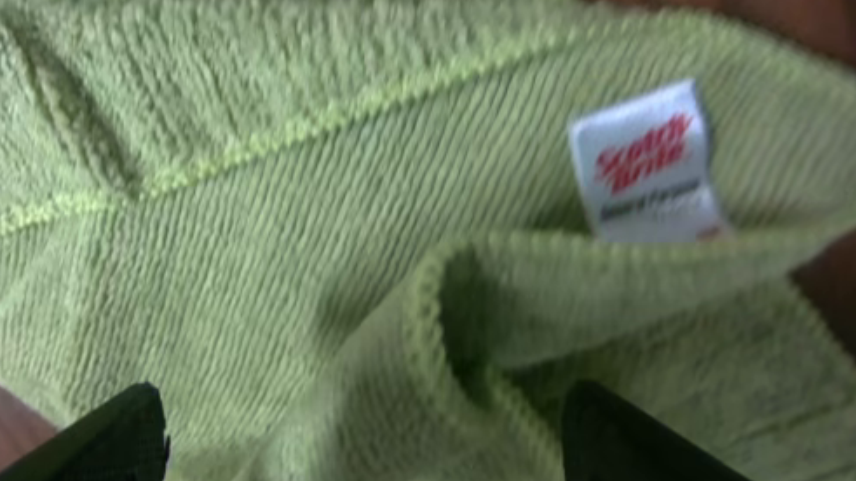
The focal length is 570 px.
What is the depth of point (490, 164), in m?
0.105
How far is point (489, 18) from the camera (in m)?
0.097
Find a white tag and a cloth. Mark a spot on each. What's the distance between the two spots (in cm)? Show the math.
White tag: at (637, 142), depth ≈ 9.7 cm
Cloth: at (189, 175), depth ≈ 11.4 cm
Gap in the image plane ≈ 8.2 cm
Depth gap = 11.4 − 9.7 = 1.7 cm
Straight-line distance = √(gap in the image plane² + depth gap²) = √(8.2² + 1.7²) = 8.4 cm
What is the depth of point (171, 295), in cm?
12.8
